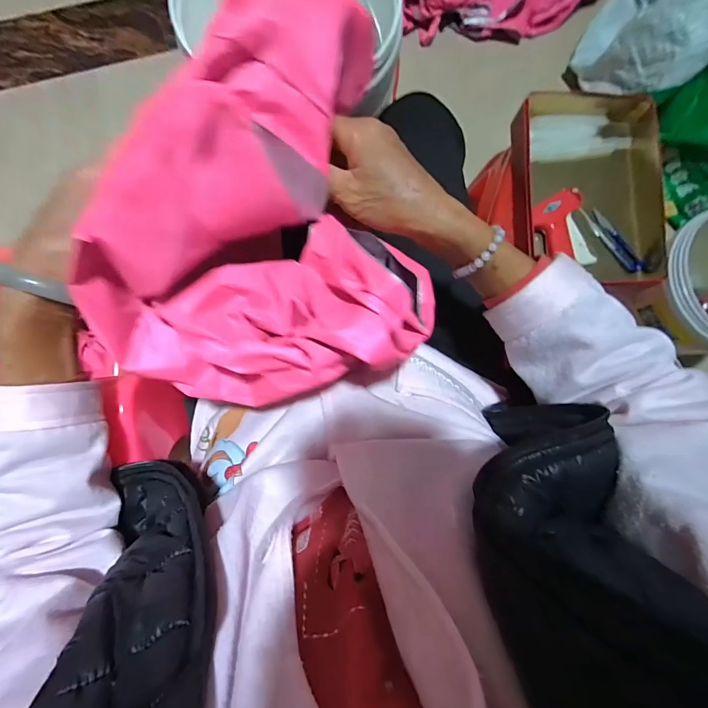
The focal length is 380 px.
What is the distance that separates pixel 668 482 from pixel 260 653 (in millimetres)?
216

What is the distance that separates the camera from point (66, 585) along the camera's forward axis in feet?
0.777

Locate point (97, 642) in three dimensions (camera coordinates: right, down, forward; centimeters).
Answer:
(-11.3, 12.8, 16.6)

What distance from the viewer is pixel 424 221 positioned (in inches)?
10.72

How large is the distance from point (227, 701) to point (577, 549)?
6.61 inches

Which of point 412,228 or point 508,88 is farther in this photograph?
point 508,88

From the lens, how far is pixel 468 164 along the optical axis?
109.8 cm

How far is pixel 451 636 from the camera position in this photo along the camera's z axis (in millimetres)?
132

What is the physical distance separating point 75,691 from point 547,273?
34.2 centimetres

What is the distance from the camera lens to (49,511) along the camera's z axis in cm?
25.9

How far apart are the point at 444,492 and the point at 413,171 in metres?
0.215

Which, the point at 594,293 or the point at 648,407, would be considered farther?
the point at 594,293

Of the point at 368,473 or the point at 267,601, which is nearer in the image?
the point at 267,601

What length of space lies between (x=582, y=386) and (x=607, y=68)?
871mm

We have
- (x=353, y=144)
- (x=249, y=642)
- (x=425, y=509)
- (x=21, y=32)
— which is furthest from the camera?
(x=21, y=32)

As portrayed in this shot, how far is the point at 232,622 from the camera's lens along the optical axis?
171 millimetres

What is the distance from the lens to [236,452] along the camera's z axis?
1.037 ft

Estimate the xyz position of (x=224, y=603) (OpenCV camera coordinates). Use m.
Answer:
(-0.061, 0.118, 0.178)

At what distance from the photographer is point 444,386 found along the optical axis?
323 mm

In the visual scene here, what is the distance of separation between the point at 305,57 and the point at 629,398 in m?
0.308

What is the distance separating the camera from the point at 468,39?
0.921 m

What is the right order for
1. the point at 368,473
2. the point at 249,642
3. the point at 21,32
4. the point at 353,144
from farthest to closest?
1. the point at 21,32
2. the point at 353,144
3. the point at 368,473
4. the point at 249,642

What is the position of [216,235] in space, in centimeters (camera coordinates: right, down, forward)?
(-8.5, -7.4, 23.3)
